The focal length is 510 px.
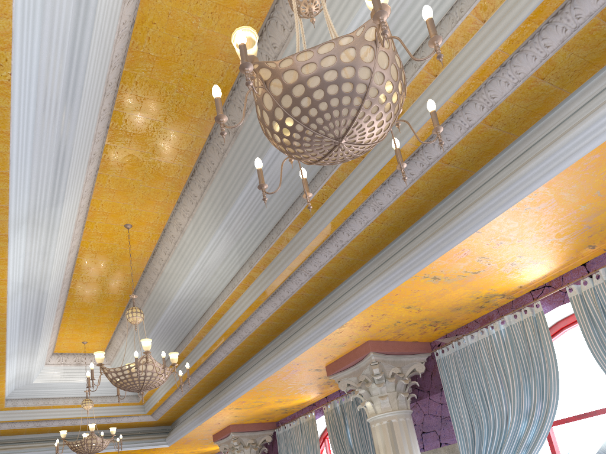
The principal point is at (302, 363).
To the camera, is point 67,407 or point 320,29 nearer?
point 320,29

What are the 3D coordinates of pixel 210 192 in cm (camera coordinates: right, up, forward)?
(-98, 180, 534)

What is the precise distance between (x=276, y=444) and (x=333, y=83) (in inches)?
365

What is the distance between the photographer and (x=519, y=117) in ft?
12.1

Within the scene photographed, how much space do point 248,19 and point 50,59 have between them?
1479mm

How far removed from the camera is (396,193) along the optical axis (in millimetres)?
4390

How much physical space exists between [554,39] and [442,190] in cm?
144

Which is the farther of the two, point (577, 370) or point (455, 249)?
point (577, 370)

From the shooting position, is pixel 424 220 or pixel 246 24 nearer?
pixel 246 24

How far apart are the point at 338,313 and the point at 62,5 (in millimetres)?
3524

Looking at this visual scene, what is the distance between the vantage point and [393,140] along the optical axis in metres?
2.57

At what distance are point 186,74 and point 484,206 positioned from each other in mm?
2673

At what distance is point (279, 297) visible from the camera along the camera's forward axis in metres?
6.13

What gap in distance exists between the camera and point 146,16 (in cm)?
369

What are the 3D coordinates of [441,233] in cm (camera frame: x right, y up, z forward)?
(117, 109, 427)

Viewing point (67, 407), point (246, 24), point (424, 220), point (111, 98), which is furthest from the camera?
point (67, 407)

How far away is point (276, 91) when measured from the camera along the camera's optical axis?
2.13 metres

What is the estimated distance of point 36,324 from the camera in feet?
23.5

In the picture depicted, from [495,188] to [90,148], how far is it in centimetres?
347

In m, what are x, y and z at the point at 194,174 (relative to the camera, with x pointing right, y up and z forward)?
(-1.14, 1.99, 5.34)

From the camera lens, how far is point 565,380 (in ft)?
19.1

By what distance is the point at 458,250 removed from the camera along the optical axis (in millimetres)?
4353

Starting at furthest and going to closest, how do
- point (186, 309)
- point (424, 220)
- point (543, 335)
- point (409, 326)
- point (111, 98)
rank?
point (186, 309)
point (409, 326)
point (543, 335)
point (424, 220)
point (111, 98)
